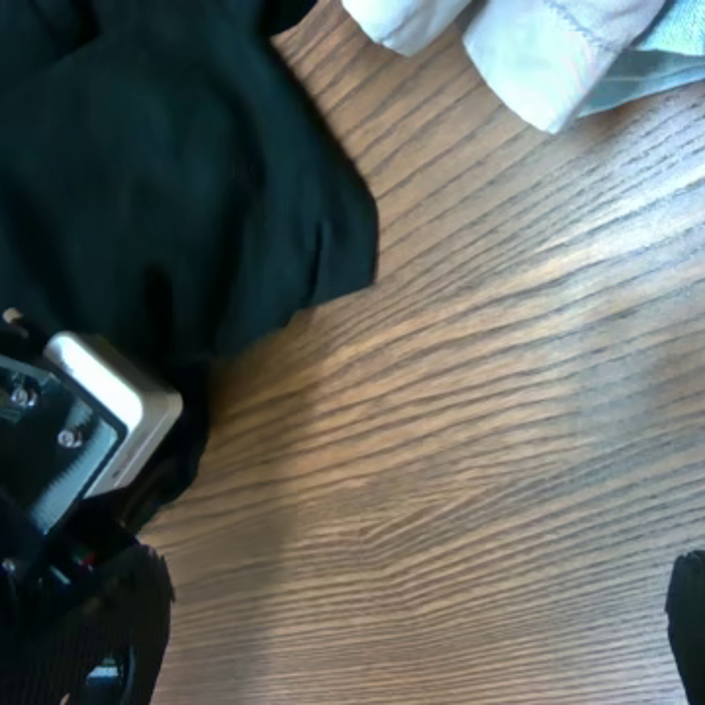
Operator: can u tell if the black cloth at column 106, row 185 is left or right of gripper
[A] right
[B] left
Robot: [B] left
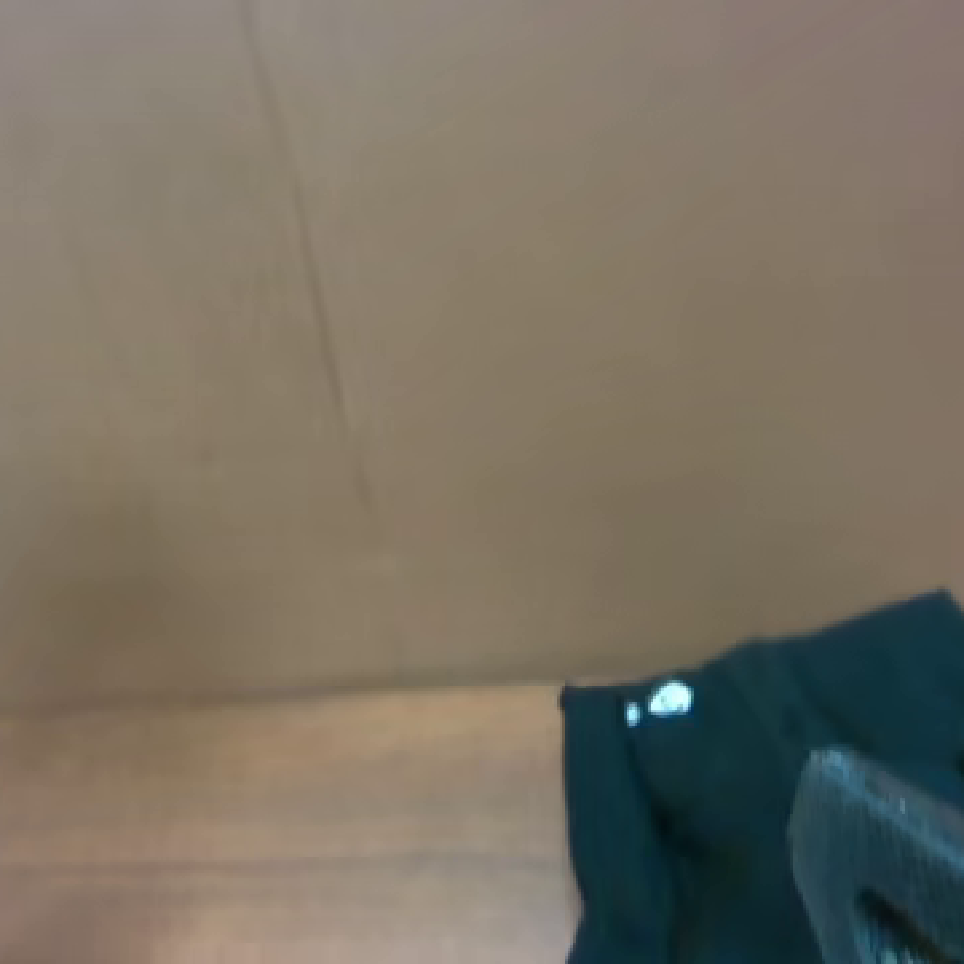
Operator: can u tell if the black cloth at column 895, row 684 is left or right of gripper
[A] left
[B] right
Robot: [B] right
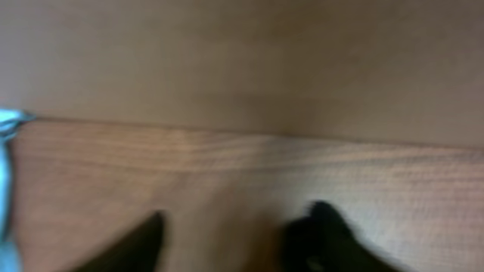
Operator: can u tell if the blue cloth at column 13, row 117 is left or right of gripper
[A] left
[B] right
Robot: [A] left
